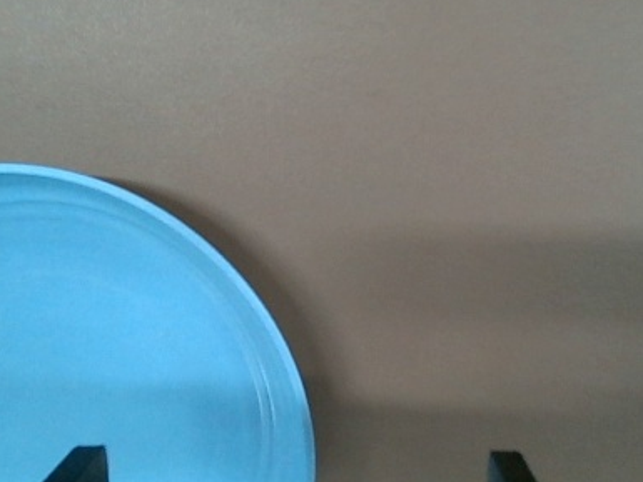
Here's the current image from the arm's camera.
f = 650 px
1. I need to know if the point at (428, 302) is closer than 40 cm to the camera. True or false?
True
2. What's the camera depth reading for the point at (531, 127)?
21.6 cm
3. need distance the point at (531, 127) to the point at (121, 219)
14.5 cm
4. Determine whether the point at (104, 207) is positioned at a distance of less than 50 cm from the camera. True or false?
True
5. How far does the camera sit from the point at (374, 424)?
23.7 cm
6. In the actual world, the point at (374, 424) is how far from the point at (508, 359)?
5.4 cm
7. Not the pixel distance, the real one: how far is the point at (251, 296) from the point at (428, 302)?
6.2 cm
